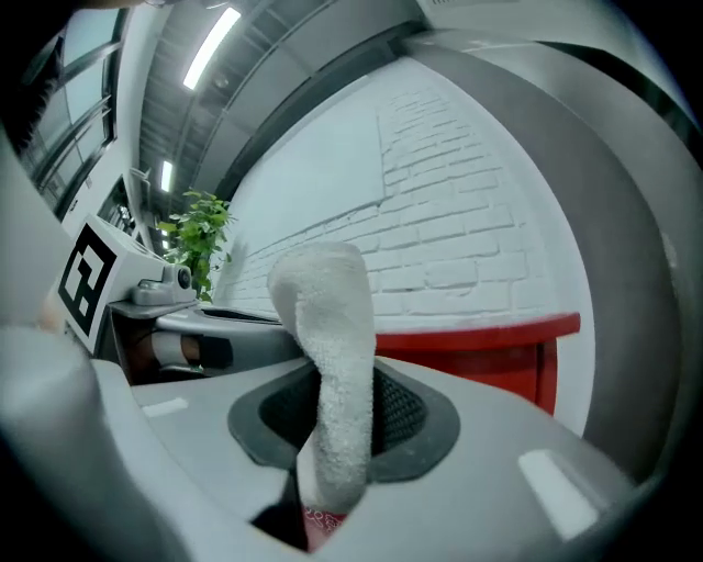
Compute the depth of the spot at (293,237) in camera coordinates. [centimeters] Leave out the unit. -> 77.6
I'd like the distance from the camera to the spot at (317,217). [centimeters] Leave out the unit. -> 70.4
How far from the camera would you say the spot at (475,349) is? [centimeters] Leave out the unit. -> 10.9
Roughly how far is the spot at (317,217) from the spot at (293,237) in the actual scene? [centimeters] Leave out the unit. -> 16.6
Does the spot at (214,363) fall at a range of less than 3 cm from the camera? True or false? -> False.
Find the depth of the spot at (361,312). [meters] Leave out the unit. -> 0.088
